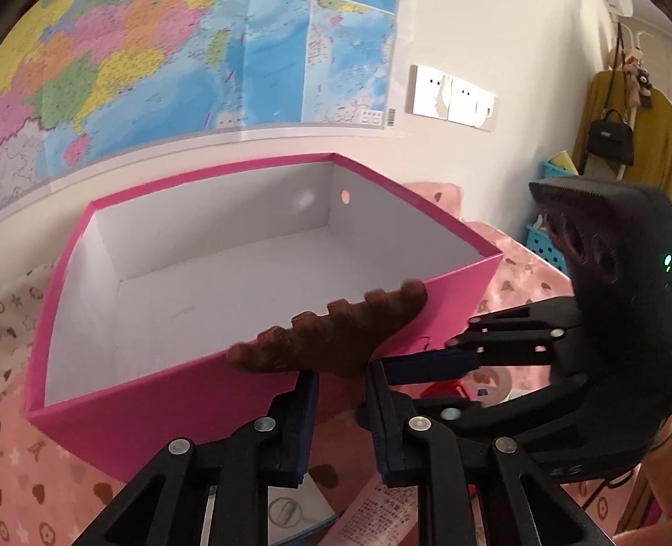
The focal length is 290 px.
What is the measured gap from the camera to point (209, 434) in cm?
12.2

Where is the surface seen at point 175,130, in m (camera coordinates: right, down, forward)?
(-0.177, -0.161, 0.251)

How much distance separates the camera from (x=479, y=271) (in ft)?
0.560

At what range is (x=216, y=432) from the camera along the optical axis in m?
0.124

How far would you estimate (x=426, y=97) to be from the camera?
1.228 ft

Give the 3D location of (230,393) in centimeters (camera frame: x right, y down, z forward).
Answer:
(-4.6, 5.2, 11.0)

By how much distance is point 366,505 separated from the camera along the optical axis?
0.371 ft

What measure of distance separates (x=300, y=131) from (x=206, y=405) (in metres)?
0.326

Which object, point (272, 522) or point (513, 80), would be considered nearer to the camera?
point (272, 522)

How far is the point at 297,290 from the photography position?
29.5cm

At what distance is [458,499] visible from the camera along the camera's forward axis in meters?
0.044

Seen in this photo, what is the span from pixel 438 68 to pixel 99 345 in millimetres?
550

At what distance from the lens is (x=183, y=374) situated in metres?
0.091

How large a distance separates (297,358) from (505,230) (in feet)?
2.667

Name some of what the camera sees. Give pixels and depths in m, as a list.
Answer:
- blue-and-white medicine carton (295, 517): 0.117 m
- pink box (166, 401): 0.094 m

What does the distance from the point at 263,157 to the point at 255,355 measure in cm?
29.7

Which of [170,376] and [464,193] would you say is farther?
[464,193]

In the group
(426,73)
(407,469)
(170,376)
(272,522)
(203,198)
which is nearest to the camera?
(407,469)
